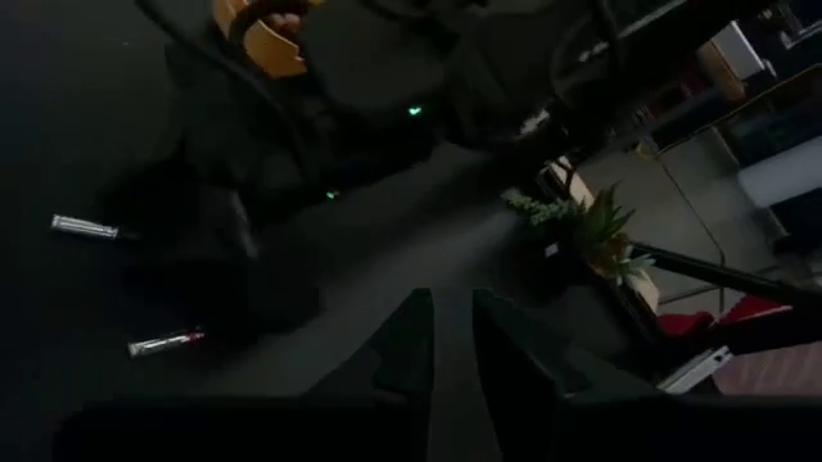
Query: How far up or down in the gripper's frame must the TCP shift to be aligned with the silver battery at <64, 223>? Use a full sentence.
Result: The gripper's vertical error to the silver battery at <64, 223>, expressed in its own frame, is 0.9 in down.
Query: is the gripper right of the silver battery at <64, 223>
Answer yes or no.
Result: Yes.
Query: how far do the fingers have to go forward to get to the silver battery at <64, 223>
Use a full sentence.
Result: Moving straight along its axis, the tool tip reaches the level of the silver battery at <64, 223> after 5.4 in.
